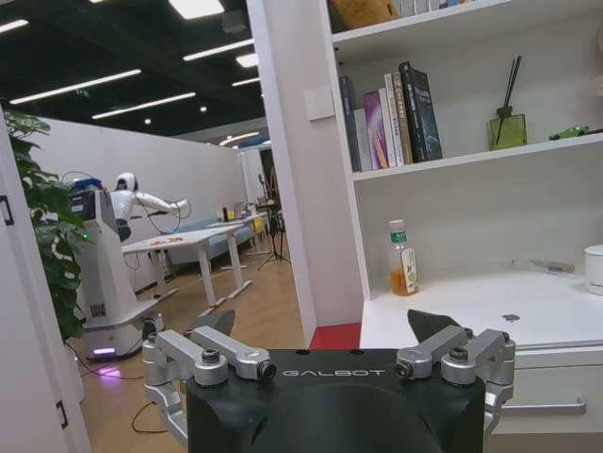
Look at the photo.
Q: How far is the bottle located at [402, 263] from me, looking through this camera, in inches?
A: ~38.7 in
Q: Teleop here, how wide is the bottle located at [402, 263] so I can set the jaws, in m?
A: ~0.066 m
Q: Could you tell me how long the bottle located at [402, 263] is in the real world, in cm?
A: ~20.6 cm
